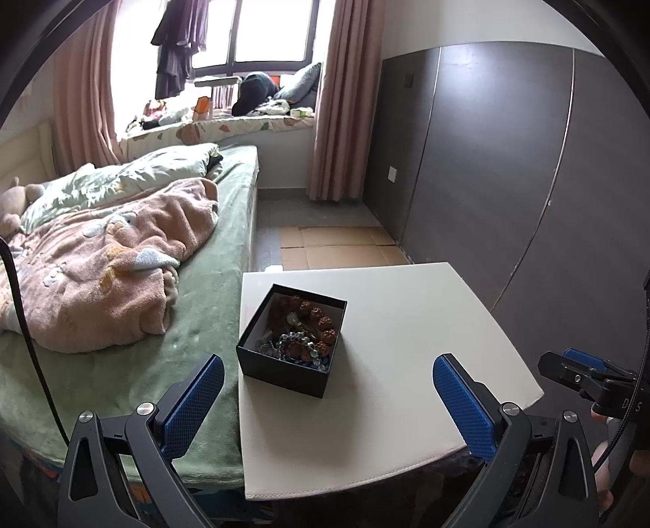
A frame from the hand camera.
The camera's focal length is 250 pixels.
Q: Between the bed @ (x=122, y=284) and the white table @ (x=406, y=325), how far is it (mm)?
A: Around 437 mm, point to point.
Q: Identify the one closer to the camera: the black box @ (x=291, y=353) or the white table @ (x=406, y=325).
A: The black box is closest.
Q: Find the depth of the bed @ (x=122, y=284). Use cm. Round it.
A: The bed @ (x=122, y=284) sits about 27 cm away.
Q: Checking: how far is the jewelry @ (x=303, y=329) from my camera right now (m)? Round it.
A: Its depth is about 0.32 m.
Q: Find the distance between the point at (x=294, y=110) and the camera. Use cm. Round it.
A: 144 cm or so.
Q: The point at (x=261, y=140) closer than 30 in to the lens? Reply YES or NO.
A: NO
